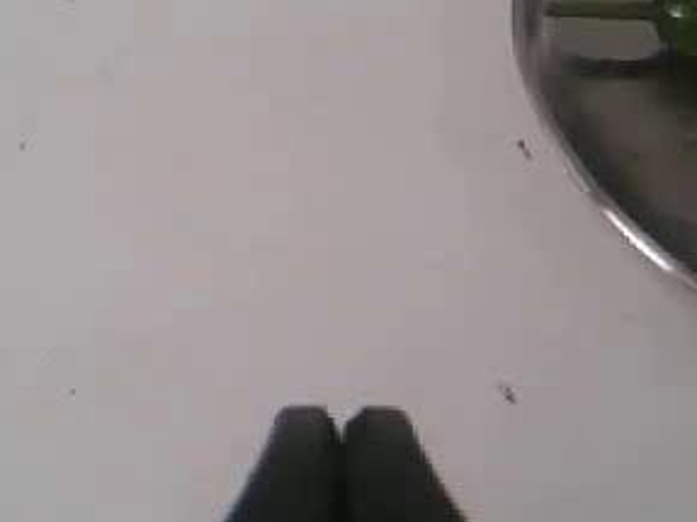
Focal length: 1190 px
Looking at point (669, 120) and point (435, 321), the one further back is point (669, 120).
Measured from the camera, the farther of point (23, 197) and point (683, 404) is point (23, 197).
The distance from the camera to point (173, 217) is 29.4 centimetres.
